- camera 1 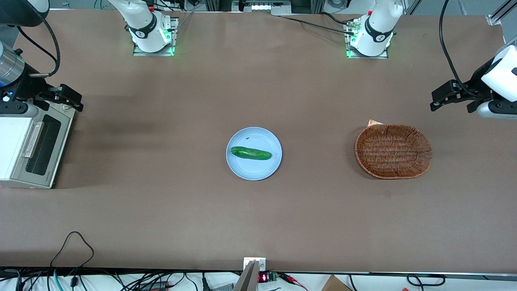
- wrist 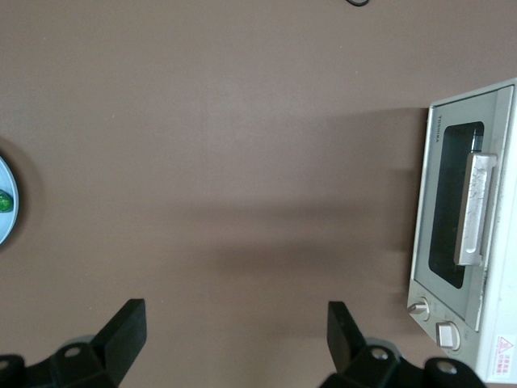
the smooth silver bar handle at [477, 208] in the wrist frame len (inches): 5
